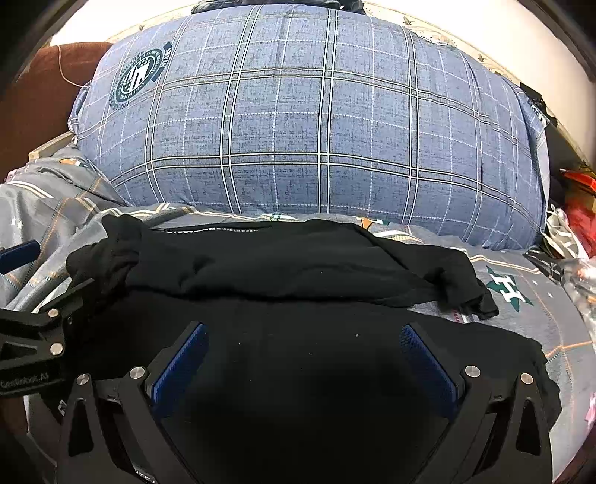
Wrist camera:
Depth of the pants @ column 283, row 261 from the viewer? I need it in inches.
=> Maybe 6.9 inches.
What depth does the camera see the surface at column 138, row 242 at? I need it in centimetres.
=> 16.9 centimetres.
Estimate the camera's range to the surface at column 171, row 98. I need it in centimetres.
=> The depth is 28.2 centimetres.
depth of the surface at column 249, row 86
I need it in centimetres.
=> Roughly 28.7 centimetres from the viewpoint.
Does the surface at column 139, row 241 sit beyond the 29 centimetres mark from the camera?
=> nope
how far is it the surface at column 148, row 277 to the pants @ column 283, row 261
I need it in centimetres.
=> Estimated: 11.6 centimetres.
